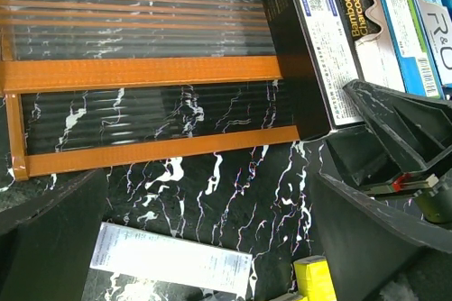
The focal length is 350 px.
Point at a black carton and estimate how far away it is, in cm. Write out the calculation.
Position in the image: (310, 35)
Opposite edges: (272, 36), (340, 18)
Apparent size = √((340 - 272)² + (36 - 18)²) = 70 px
True size ≈ 5.9 cm
Depth = focal length · true size / apparent size = 350 · 5.9 / 70 = 29.5 cm
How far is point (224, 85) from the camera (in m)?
0.470
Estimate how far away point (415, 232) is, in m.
0.085
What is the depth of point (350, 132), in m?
0.287
